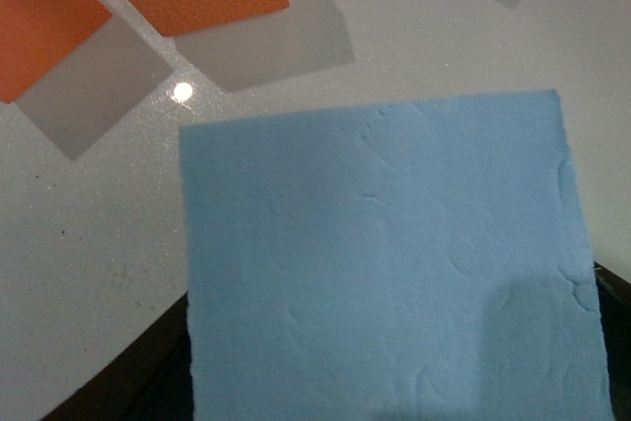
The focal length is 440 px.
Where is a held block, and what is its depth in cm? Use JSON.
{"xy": [391, 266], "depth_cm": 6.5}
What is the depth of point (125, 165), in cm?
19.4
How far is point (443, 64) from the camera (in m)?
0.203
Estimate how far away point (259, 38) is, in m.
0.204
